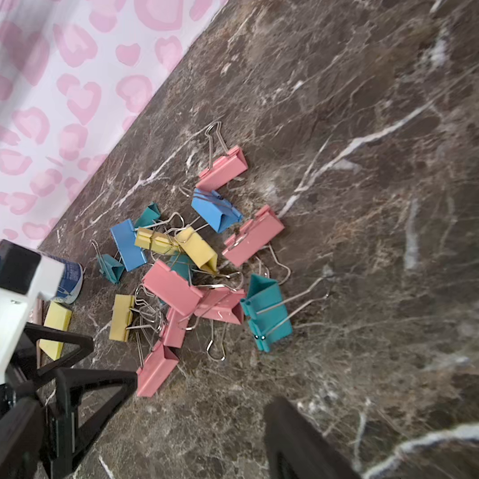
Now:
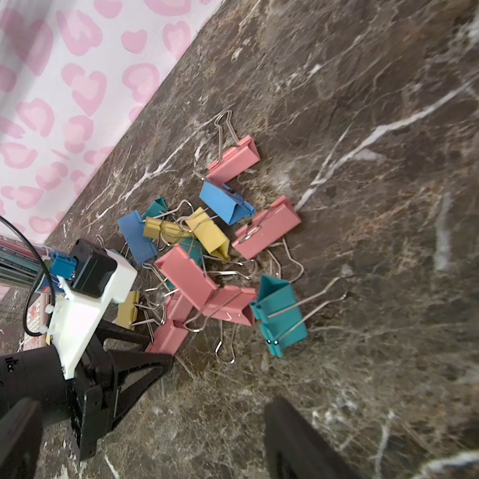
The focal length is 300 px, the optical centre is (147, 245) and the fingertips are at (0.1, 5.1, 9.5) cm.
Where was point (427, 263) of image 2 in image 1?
[398, 263]
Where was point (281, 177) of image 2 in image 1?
[267, 184]
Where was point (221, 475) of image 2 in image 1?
[213, 468]
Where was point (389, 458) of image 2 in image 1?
[367, 442]
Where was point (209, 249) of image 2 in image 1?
[198, 263]
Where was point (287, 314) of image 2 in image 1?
[274, 311]
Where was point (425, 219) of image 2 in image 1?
[395, 223]
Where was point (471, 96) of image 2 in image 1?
[434, 113]
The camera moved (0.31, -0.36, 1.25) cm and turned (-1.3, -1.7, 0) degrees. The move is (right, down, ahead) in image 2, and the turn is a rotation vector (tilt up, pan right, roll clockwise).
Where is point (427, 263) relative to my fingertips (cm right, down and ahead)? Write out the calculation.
Match in image 1: (398, 263)
Lens distortion: small
Without the rotation = (398, 263) rotated by (1.3, 1.7, 0) degrees = (413, 257)
Parallax in x = 413 − 427 = -14 px
Pixels from centre = 413 − 147 = 266 px
Depth = (focal length × move right − pixels from centre × move ahead) ÷ parallax = (300 × 0.31 − 266 × 1.25) ÷ (-14) = (93 − 332.5) ÷ (-14) = -239.5 ÷ (-14) = 17.1 cm
Right of the camera = (x − centre x) × depth ÷ focal length = (427 − 147) × 17.1 ÷ 300 = 16.0 cm
Down from the camera = (y − centre y) × depth ÷ focal length = (263 − 245) × 17.1 ÷ 300 = 1.0 cm
Offset = (right, down, depth) − fingertips = (16.0, 1.0, 17.1) − (0.1, 5.1, 9.5) = (15.9, -4.1, 7.6) cm
Would closing now pinch that exact spot? no
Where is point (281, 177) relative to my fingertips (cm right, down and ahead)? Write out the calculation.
Match in image 1: (267, 184)
Lens distortion: small
Without the rotation = (267, 184) rotated by (1.3, 1.7, 0) degrees = (278, 176)
Parallax in x = 278 − 281 = -3 px, too small to triangulate
Depth by eye ≈ 25.6 cm
Right of the camera ≈ 11.4 cm
Down from the camera ≈ -5.4 cm
Offset = (right, down, depth) − fingertips = (11.4, -5.4, 25.6) − (0.1, 5.1, 9.5) = (11.3, -10.5, 16.1) cm
Would closing now pinch that exact spot? no
